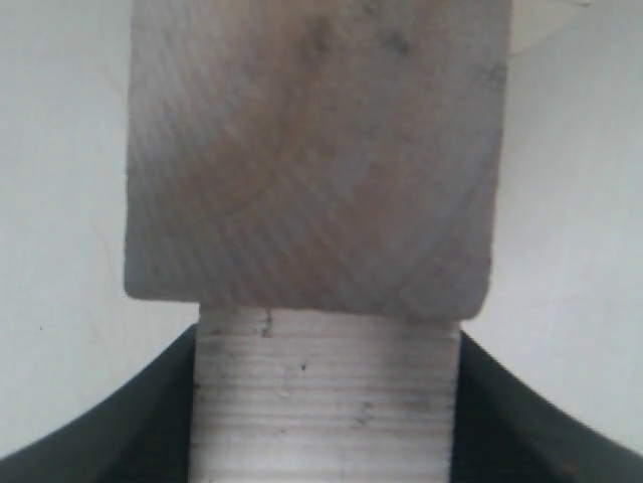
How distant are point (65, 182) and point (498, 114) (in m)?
0.119

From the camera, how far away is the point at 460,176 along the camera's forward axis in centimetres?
8.6

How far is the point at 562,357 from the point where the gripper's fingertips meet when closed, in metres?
0.072

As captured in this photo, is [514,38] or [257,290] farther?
[514,38]

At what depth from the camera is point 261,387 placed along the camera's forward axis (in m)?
0.086

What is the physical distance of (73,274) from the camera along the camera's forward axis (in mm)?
145

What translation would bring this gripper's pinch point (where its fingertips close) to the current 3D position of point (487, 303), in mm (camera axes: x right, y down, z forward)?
(48, -9, 20)

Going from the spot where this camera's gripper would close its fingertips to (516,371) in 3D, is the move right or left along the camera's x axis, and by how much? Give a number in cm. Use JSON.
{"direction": "right", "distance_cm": 5.6}

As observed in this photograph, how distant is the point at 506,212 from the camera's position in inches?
5.46

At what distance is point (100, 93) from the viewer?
0.142 metres

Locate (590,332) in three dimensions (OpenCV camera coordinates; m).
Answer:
(0.075, 0.031, 0.140)

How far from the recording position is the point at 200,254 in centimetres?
8.3

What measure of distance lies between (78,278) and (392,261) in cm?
10.4

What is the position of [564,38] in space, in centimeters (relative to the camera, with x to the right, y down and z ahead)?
(6.6, -5.0, 13.5)

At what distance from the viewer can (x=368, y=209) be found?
86mm

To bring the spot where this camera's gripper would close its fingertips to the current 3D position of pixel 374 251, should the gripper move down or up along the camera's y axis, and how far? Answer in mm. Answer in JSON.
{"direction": "up", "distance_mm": 27}

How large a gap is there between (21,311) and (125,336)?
1.24 inches

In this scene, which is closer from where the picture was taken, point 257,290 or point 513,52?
point 257,290

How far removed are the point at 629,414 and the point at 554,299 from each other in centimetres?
3.9

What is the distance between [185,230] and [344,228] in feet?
0.088

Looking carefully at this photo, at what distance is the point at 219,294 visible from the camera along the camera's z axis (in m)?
0.083

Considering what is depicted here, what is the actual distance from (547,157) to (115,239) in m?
0.124

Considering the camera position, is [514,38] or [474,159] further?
[514,38]

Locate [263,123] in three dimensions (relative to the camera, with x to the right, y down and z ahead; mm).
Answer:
(-10, -17, 87)

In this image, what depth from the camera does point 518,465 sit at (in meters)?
0.068
